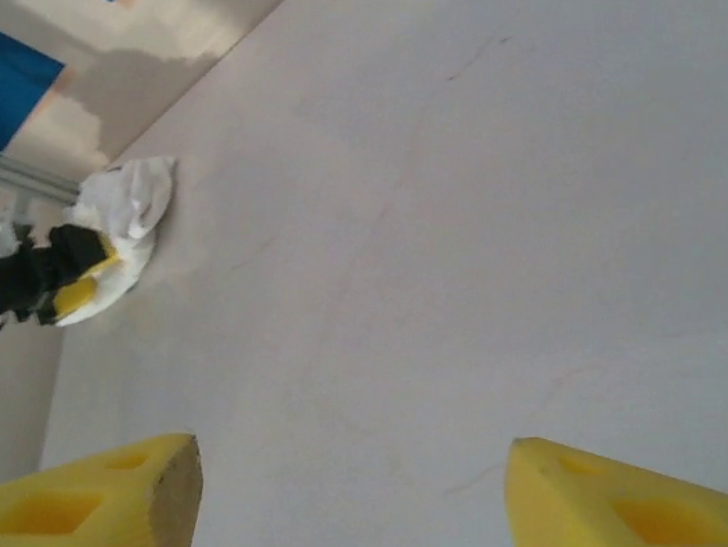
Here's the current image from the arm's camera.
### Depth check: is the spot at pixel <539, 252> in front of the spot at pixel <292, 99> from the camera's point of view? True or false?
True.

### Depth check: is the spot at pixel <355, 86> in front of the spot at pixel <128, 99> from the camera's point of view? True or false?
True.

### Depth check: is the spot at pixel <327, 439> in front of the spot at pixel <157, 83> from the camera's point of view? True or false?
True.

